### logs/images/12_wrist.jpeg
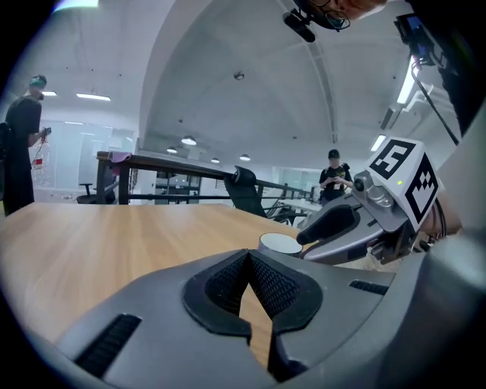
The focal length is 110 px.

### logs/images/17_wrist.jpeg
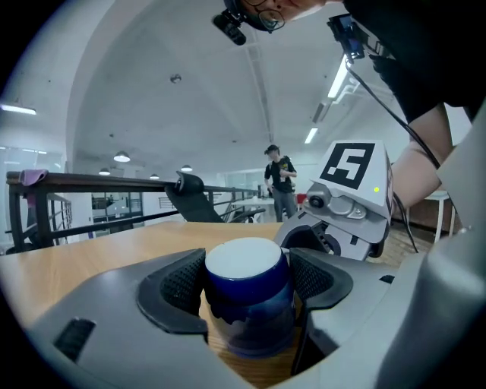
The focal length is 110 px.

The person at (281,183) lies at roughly 190.7 cm from the camera.
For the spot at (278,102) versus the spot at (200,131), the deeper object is the spot at (200,131).
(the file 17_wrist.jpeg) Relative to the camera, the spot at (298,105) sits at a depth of 272.6 cm.
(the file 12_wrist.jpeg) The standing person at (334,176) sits 161.4 cm from the camera.
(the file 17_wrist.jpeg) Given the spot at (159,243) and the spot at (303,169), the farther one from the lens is the spot at (303,169).
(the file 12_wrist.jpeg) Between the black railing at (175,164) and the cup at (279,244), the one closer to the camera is the cup.
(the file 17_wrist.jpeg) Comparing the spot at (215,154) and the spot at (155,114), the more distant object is the spot at (215,154).
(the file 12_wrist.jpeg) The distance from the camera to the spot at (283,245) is 18.8 cm.
